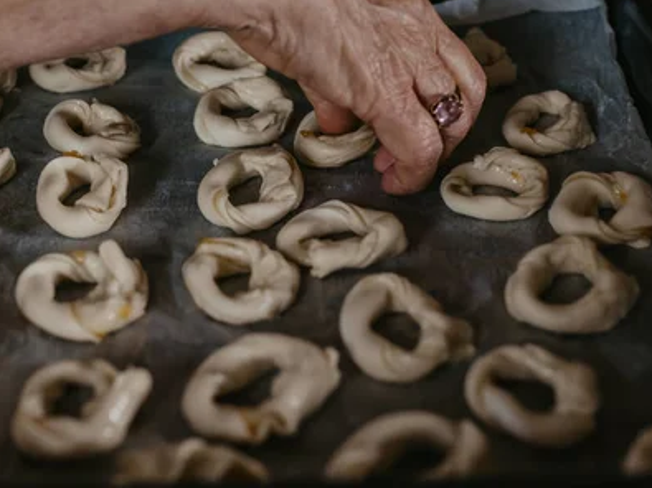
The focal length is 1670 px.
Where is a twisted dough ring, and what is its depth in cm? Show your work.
Position in the image: (406, 437)
Edges: (330, 457), (487, 439)
Apparent span = √((487 − 330)² + (457 − 439)²) = 158 px
True span ≈ 5.9 cm
Depth = focal length × true span ÷ apparent span = 1670 × 5.9 ÷ 158 = 62.4 cm
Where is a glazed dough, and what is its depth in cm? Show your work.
Position in the image: (248, 366)
Edges: (182, 411), (337, 363)
Apparent span = √((337 − 182)² + (411 − 363)²) = 162 px
True span ≈ 6.4 cm
Depth = focal length × true span ÷ apparent span = 1670 × 6.4 ÷ 162 = 66.0 cm
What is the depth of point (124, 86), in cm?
86.5
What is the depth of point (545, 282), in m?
0.712
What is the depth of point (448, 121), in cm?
73.9
